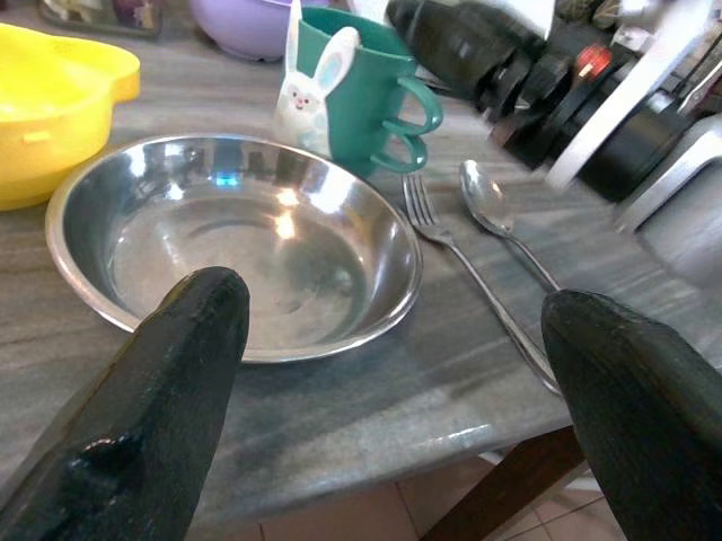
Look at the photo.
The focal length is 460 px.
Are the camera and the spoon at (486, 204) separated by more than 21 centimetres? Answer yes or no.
Yes

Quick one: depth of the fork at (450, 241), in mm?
297 millimetres

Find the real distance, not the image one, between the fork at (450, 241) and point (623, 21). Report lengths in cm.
14.8 centimetres

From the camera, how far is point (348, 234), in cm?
25.6 centimetres

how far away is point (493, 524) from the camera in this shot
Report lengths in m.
0.658 metres

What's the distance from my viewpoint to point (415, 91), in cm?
25.6 centimetres

